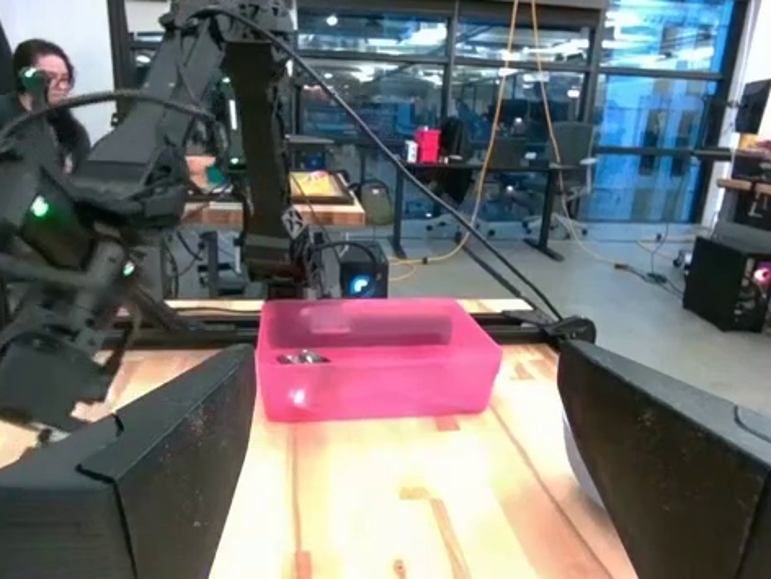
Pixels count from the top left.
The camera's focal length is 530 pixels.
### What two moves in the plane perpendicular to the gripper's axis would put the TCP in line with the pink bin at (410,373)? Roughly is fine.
Move the gripper 1 in right and 9 in down.

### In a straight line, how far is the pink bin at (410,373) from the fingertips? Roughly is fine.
It's 17 in.

